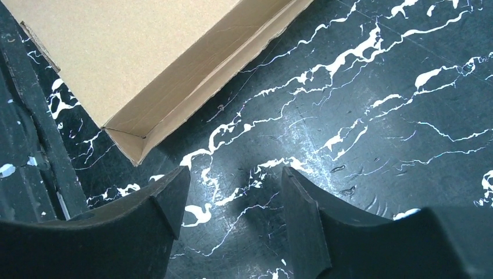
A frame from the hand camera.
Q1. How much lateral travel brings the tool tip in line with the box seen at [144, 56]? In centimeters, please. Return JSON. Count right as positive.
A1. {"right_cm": -6.9}

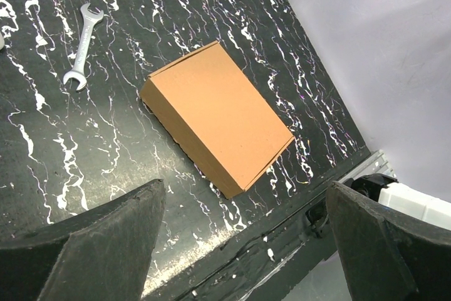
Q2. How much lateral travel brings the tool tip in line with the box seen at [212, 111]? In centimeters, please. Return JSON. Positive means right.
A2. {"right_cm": -6.6}

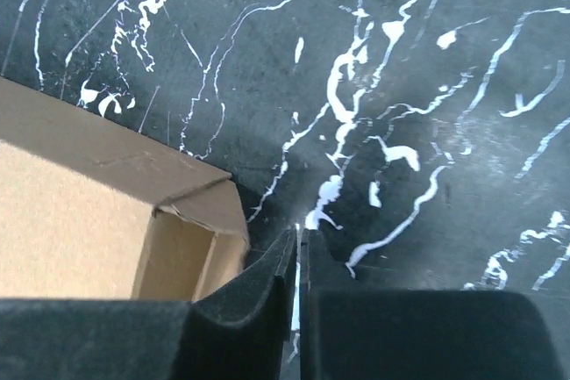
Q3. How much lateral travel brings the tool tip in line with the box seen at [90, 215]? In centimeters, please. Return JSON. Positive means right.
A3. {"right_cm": -6.7}

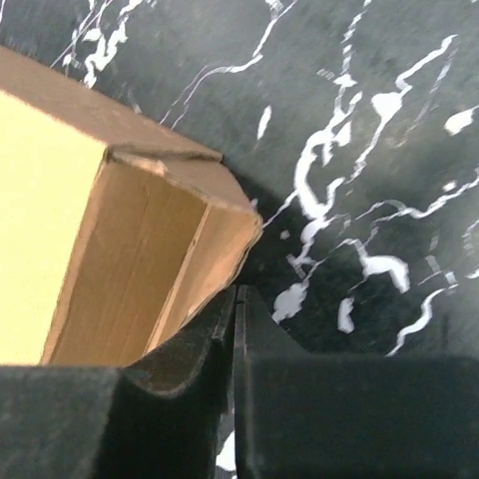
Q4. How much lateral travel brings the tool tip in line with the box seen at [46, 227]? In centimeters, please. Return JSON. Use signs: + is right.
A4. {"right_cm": -4.4}

